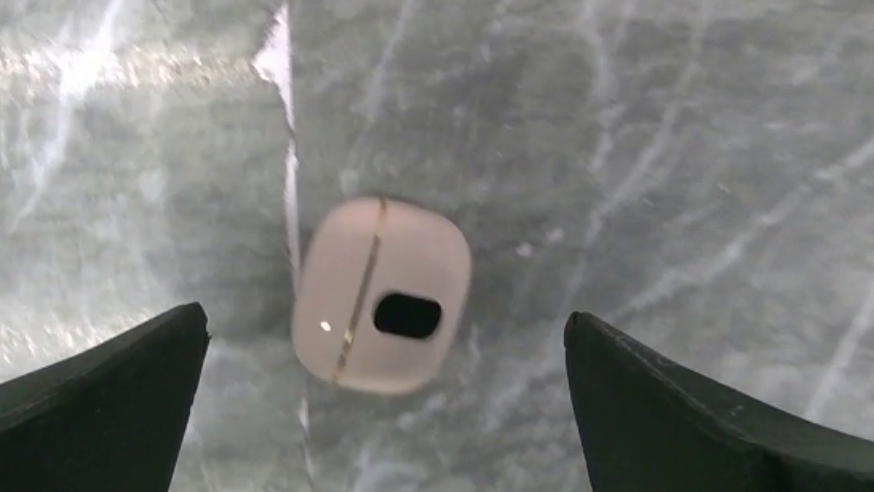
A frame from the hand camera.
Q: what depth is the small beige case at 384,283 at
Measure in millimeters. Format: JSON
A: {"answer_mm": 162}
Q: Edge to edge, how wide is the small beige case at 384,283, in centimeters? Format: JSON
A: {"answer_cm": 4.5}
